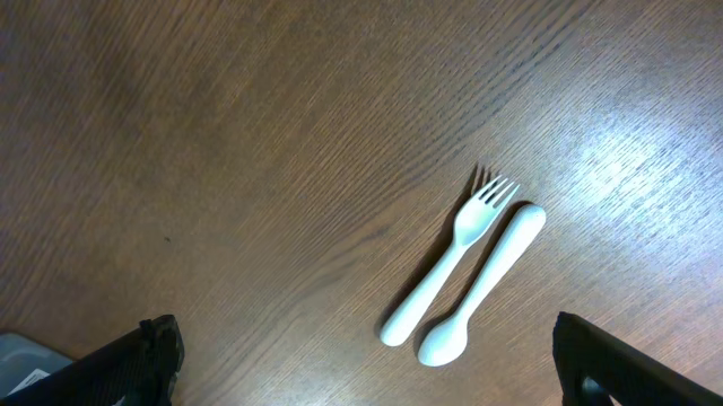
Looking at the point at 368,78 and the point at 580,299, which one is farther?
the point at 580,299

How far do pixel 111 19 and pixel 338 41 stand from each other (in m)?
0.14

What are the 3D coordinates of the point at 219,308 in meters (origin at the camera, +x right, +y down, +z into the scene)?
(-0.110, 0.085, 0.289)

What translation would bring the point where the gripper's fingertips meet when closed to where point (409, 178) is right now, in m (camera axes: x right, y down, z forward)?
(0.035, -0.051, 0.156)

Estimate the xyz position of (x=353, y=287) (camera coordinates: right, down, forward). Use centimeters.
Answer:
(-0.4, 6.6, 28.2)

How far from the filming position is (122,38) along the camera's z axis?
0.723ft

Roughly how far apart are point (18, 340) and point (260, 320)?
20.1cm

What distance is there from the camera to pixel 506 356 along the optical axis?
30.6 centimetres

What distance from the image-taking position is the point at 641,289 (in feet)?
0.93

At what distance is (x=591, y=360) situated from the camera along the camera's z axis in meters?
0.08

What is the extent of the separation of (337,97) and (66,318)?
0.925ft

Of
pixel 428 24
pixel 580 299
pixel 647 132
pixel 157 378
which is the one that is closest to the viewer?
pixel 157 378

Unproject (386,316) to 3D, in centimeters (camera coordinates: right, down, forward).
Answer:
(2.3, 9.1, 29.2)

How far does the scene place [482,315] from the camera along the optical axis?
0.956 ft

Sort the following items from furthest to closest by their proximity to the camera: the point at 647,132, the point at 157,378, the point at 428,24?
1. the point at 647,132
2. the point at 428,24
3. the point at 157,378

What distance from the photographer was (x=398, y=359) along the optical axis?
1.008 feet

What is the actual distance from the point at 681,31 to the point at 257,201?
0.29m

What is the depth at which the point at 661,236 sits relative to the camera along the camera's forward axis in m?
0.27

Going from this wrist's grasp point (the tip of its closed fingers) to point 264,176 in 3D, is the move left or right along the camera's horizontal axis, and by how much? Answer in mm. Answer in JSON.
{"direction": "left", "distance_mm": 64}

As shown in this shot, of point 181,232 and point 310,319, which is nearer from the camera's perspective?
point 181,232

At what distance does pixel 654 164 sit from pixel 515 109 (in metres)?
0.11

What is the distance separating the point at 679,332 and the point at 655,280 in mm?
60

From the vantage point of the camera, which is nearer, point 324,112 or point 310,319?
point 324,112

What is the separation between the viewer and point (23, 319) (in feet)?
0.97

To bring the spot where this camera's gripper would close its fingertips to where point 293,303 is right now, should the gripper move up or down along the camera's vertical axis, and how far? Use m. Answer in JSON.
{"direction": "down", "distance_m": 0.046}

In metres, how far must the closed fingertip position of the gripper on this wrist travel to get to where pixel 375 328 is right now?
0.21

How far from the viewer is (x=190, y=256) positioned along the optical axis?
0.897 feet
